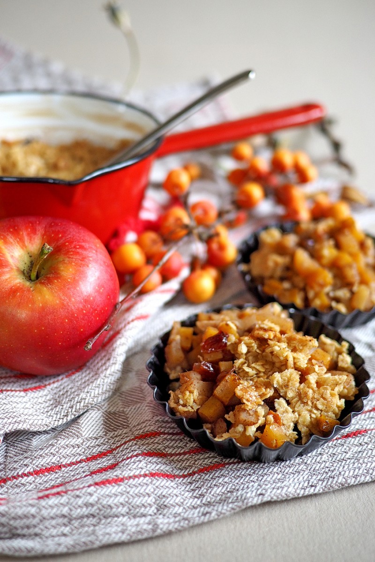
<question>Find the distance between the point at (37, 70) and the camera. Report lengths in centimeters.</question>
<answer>Approx. 65.0 cm.</answer>
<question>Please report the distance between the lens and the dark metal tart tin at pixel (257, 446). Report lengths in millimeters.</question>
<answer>Approx. 387 mm.</answer>
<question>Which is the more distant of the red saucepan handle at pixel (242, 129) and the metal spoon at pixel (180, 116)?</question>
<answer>The red saucepan handle.</answer>
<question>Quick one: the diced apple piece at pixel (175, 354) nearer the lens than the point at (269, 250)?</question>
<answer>Yep.</answer>
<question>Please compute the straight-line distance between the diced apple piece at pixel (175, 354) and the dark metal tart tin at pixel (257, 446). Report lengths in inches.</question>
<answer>Approx. 2.6 in.</answer>
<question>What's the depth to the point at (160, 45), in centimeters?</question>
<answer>Approx. 76.4 cm.</answer>
